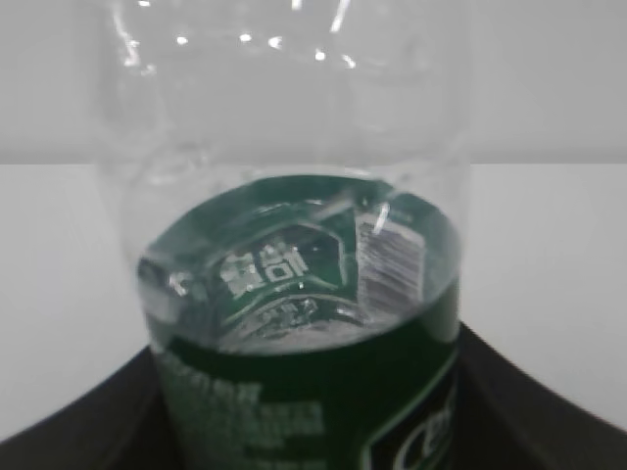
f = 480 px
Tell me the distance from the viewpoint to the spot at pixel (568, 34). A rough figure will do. 0.28 metres
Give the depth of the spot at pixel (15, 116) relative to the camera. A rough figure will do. 0.35 metres
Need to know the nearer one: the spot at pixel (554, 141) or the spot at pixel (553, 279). the spot at pixel (553, 279)
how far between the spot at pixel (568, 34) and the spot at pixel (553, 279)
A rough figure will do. 0.15 metres
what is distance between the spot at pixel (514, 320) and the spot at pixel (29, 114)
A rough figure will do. 0.35 metres
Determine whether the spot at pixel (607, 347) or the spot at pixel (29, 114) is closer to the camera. the spot at pixel (607, 347)
